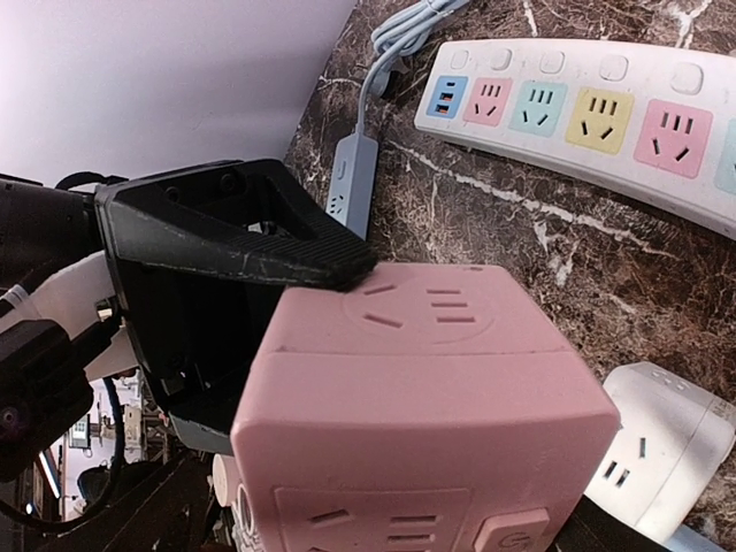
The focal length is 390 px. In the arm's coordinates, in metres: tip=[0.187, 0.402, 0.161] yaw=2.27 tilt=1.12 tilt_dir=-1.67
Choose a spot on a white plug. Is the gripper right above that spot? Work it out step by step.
White plug: pixel (673, 442)
Going straight down, the gripper lands at: (592, 415)
Offset right in the image ≈ 0.058 m
Offset up in the image ≈ -0.004 m
Image right, in the arm's axes = (cos(yaw), sin(yaw)) = (cos(2.27), sin(2.27)) = (-0.644, 0.765)
Image up, in the arm's axes = (-sin(yaw), cos(yaw)) = (-0.765, -0.644)
Move = offset right · image right + offset up · image up = 0.058 · (-0.644, 0.765) + (-0.004) · (-0.765, -0.644) = (-0.034, 0.047) m
New position = tip + move = (0.187, 0.402) + (-0.034, 0.047) = (0.153, 0.449) m
Length of the move = √((-0.034)² + 0.047²) = 0.058 m
Lined up (within 0.02 m)? 0.058 ≥ 0.02, so no
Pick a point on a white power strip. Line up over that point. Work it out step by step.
White power strip: pixel (635, 120)
Going straight down, the gripper lands at: (592, 415)
Offset right in the image ≈ 0.060 m
Offset up in the image ≈ 0.135 m
Image right, in the arm's axes = (cos(yaw), sin(yaw)) = (cos(2.27), sin(2.27)) = (-0.644, 0.765)
Image up, in the arm's axes = (-sin(yaw), cos(yaw)) = (-0.765, -0.644)
Move = offset right · image right + offset up · image up = 0.060 · (-0.644, 0.765) + 0.135 · (-0.765, -0.644) = (-0.142, -0.041) m
New position = tip + move = (0.187, 0.402) + (-0.142, -0.041) = (0.045, 0.361) m
Length of the move = √((-0.142)² + (-0.041)²) = 0.148 m
Lined up already (within 0.02 m)? 0.148 ≥ 0.02, so no
